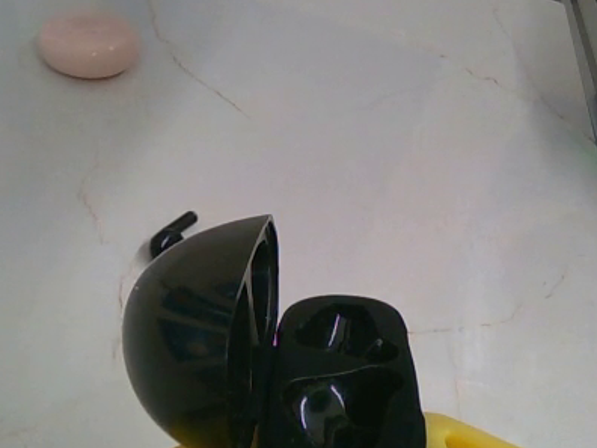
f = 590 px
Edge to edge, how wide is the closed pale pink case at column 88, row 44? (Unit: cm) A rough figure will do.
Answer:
5 cm
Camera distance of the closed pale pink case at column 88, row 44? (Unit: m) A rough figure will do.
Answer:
0.30 m
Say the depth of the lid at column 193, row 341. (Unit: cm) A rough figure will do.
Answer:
6 cm
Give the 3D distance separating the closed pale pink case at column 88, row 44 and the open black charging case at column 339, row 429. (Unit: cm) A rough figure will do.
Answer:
29 cm
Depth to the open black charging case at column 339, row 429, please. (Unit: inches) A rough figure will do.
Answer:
3 in
